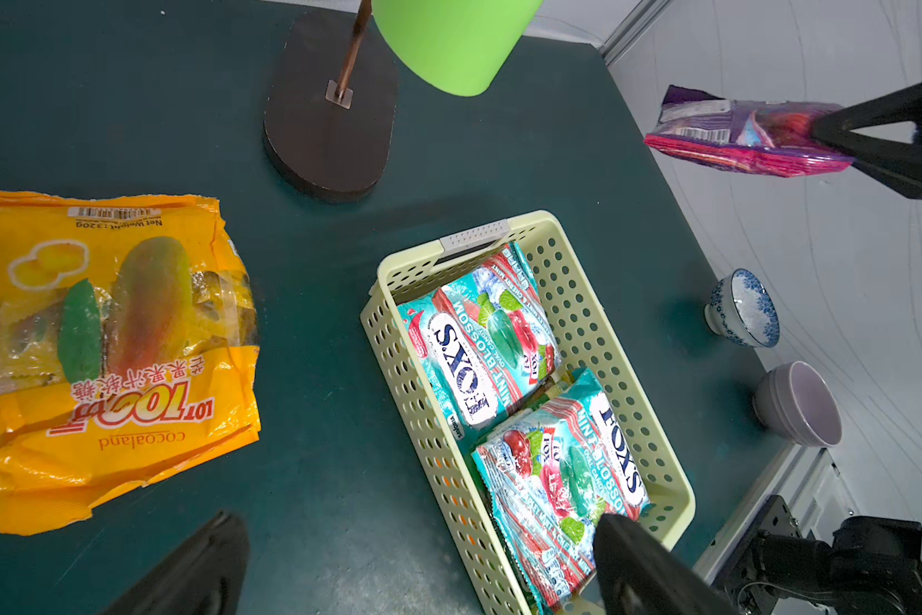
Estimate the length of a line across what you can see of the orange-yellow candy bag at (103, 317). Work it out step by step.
True span ≈ 16.3 cm
Edges: (100, 503), (106, 200)
Span in pixels = √((106 − 100)² + (503 − 200)²) = 303 px
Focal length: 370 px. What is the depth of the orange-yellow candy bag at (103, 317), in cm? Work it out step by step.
Depth = focal length × true span / span in pixels = 370 × 16.3 / 303 = 19.9 cm
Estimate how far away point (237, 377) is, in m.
0.233
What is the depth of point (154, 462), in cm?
21.1
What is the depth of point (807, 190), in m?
0.561
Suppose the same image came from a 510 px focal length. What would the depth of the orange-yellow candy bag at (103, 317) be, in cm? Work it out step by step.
Depth = focal length × true span / span in pixels = 510 × 16.3 / 303 = 27.4 cm
